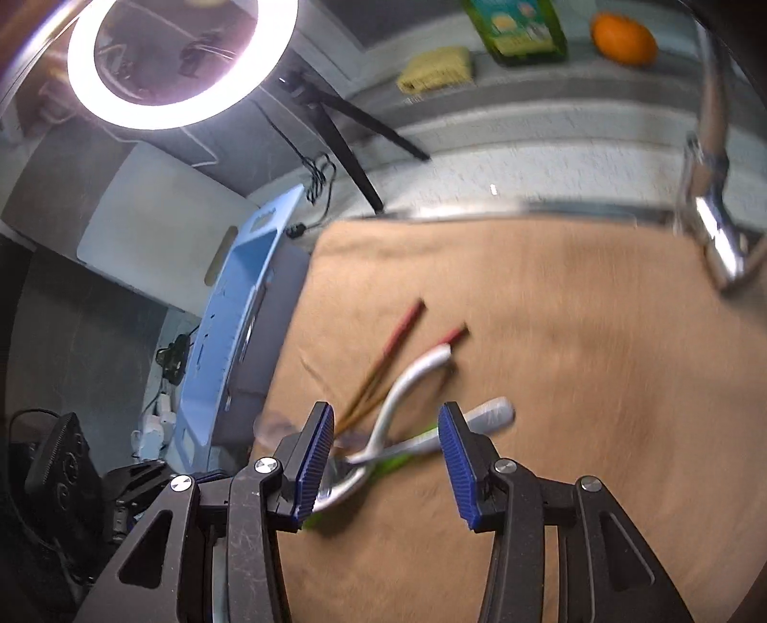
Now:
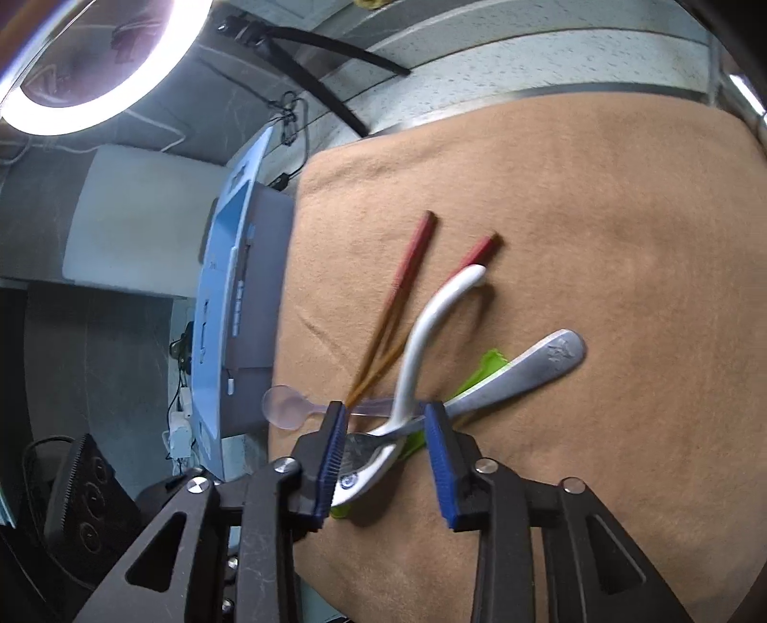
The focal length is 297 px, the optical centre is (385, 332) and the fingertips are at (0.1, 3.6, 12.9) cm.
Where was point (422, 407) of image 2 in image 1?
[391, 444]
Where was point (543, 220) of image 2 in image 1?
[501, 320]
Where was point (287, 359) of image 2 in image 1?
[283, 391]
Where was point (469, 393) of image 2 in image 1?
[427, 438]
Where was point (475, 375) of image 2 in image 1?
[433, 426]
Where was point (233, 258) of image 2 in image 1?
[252, 296]
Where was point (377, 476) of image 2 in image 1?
[347, 493]
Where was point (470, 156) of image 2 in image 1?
[459, 260]
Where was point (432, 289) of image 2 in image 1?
[411, 358]
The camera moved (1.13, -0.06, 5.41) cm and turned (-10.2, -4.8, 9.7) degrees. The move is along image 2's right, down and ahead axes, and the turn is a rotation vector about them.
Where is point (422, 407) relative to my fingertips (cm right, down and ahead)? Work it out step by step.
In image 1: (391, 444)
Lens distortion: too large to triangulate
Depth ~ 15.1 cm
Right of the camera = (x - centre x) * depth / focal length = (422 - 385) * 15.1 / 297 = 1.9 cm
Down from the camera = (y - centre y) * depth / focal length = (407 - 332) * 15.1 / 297 = 3.8 cm
From the fingertips = (right, down, depth) - fingertips = (1.9, 3.8, 15.1) - (0.1, 3.6, 12.9) = (1.8, 0.2, 2.2) cm
Between the fingers? no
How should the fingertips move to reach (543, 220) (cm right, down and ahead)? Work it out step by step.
In image 1: (501, 320)
Lens distortion: too large to triangulate
Depth ~ 11.7 cm
Right of the camera ~ 7.4 cm
Down from the camera ~ -5.2 cm
From the fingertips = (right, down, depth) - fingertips = (7.4, -5.2, 11.7) - (0.1, 3.6, 12.9) = (7.3, -8.8, -1.2) cm
Between the fingers? no
